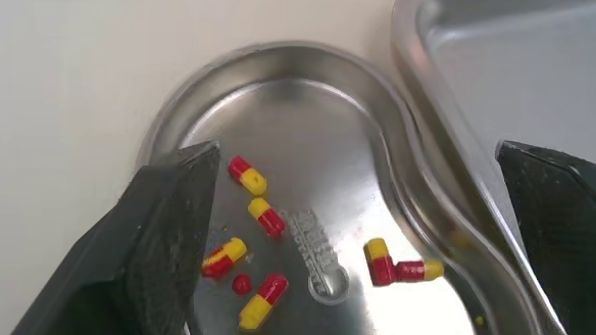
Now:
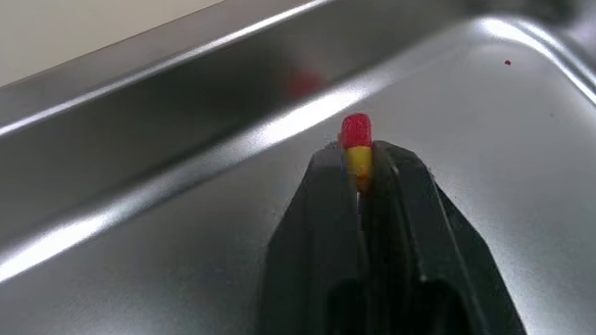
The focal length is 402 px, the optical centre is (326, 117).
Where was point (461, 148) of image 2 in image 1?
out of view
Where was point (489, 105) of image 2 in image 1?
out of view
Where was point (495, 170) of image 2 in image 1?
out of view
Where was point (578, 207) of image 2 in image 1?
out of view
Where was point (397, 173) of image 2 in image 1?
on the gripper
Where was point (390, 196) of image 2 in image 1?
on the gripper
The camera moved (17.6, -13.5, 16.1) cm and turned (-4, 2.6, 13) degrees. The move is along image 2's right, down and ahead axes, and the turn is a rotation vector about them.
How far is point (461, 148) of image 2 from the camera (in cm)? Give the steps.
Same point in image 1: out of view, so can't triangulate
Depth by eye ≈ 12.2 cm
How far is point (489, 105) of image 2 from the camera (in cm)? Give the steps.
Same point in image 1: out of view, so can't triangulate
Depth by eye ≈ 12.9 cm
